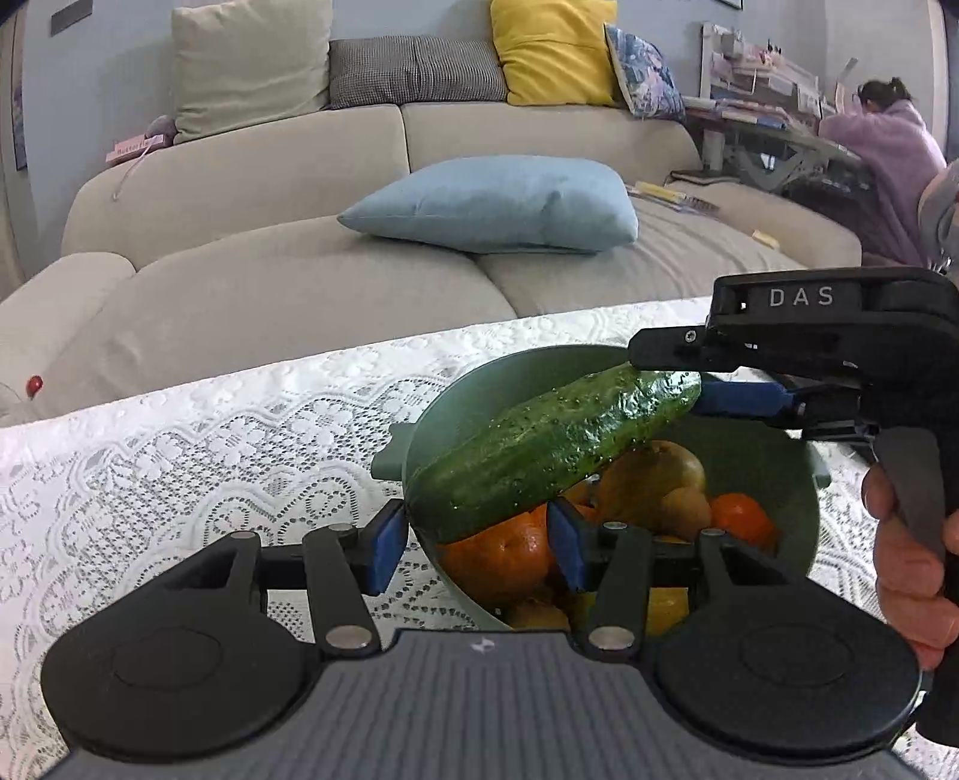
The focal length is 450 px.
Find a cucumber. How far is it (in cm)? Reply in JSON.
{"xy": [544, 445], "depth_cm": 14.6}
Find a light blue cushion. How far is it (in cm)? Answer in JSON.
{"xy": [507, 201], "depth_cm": 60.2}
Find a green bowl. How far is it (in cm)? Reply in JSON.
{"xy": [750, 459], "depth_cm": 21.7}
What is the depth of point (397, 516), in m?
0.12
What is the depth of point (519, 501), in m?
0.14
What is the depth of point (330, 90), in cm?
93.0
